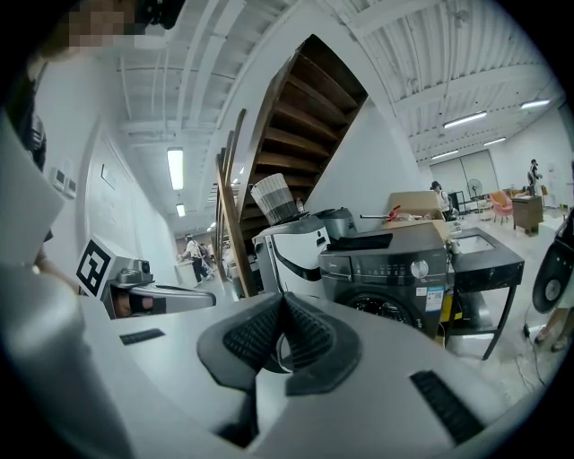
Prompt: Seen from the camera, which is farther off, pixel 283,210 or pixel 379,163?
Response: Of the pair pixel 283,210 and pixel 379,163, the one farther out is pixel 379,163.

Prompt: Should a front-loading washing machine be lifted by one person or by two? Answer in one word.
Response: Two

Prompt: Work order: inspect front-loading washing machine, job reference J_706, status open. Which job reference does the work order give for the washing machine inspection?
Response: J_706

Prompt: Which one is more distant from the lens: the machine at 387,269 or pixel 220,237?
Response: Of the two, the machine at 387,269 and pixel 220,237, the farther is pixel 220,237.

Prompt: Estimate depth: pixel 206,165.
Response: The z-distance from the camera to pixel 206,165 is 6.9 feet.

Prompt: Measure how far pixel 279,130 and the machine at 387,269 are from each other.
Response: Going straight from pixel 279,130 to the machine at 387,269 covers 5.1 feet.

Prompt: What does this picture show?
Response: A fisheye view past a gripper's dark ribbed fingers shows a bright white workshop-like room with a wooden staircase, a dark front-loading washing machine, tables and a few people in the background.

